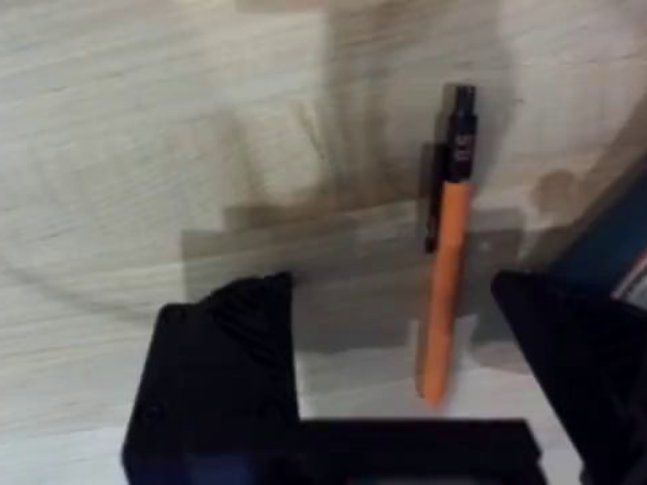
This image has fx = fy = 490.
The camera sees the spot at 456,212 at a depth of 19.0 cm.
Relative to the spot at 618,214, the spot at 359,407 is further back by 4.3 cm.
From the viewpoint of this photo, the spot at 86,139 is 17.1 cm away.
The pen at pixel 445,256 sits 19.9 cm from the camera.
The actual distance between the pen at pixel 445,256 and the spot at 86,139 is close to 14.2 cm.
